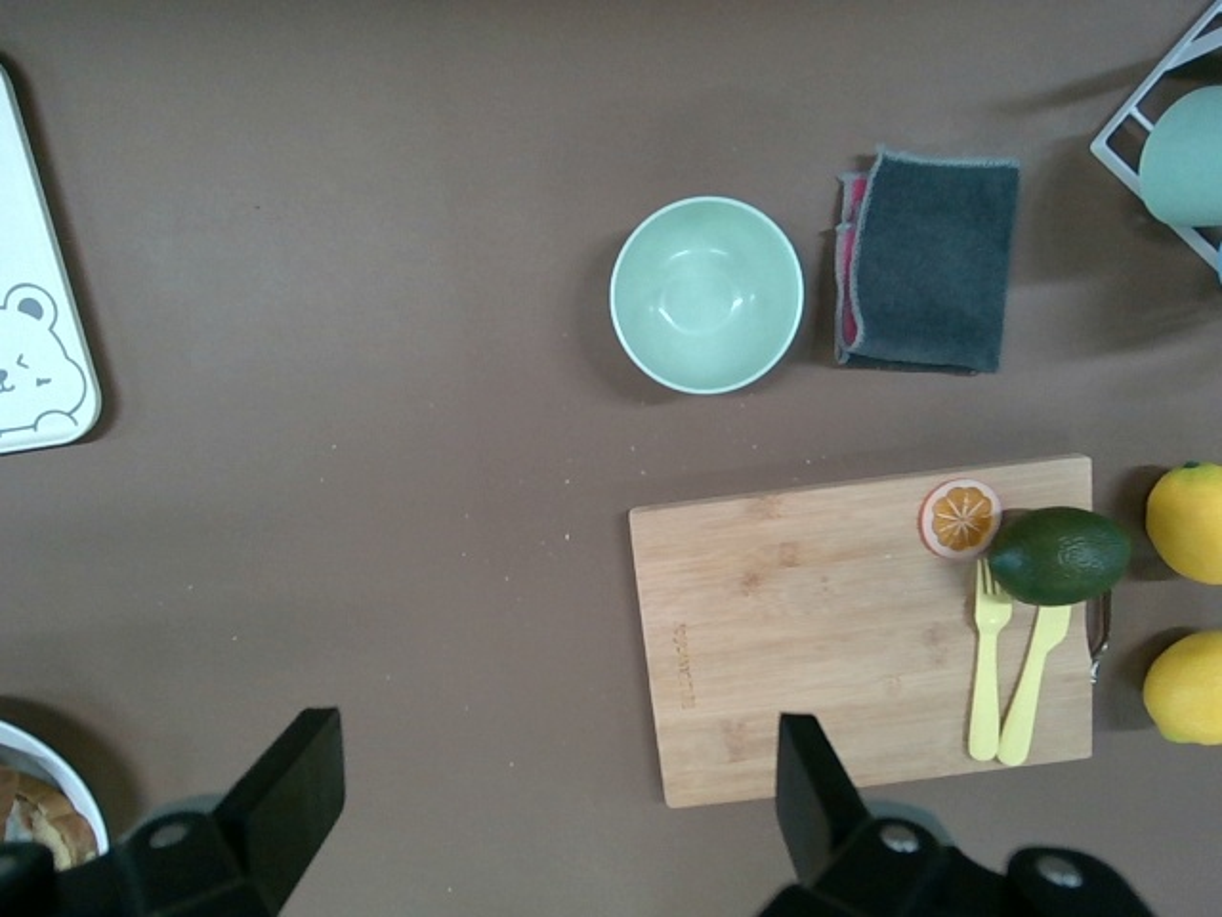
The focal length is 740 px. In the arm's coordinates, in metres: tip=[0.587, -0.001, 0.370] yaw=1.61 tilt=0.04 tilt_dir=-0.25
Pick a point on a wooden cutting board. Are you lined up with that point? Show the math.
Wooden cutting board: at (804, 600)
Going straight down, the gripper lands at: (601, 463)
Offset right in the image ≈ 0.145 m
Offset up in the image ≈ -0.100 m
Image right, in the arm's axes = (cos(yaw), sin(yaw)) = (cos(1.61), sin(1.61)) = (-0.039, 0.999)
Image up, in the arm's axes = (-sin(yaw), cos(yaw)) = (-0.999, -0.039)
Move = offset right × image right + offset up × image up = 0.145 × (-0.039, 0.999) + (-0.100) × (-0.999, -0.039) = (0.094, 0.149) m
New position = tip + move = (0.587, -0.001) + (0.094, 0.149) = (0.681, 0.148) m
Distance to move = √(0.094² + 0.149²) = 0.176 m
Lined up (within 0.02 m)? 0.176 ≥ 0.02, so no
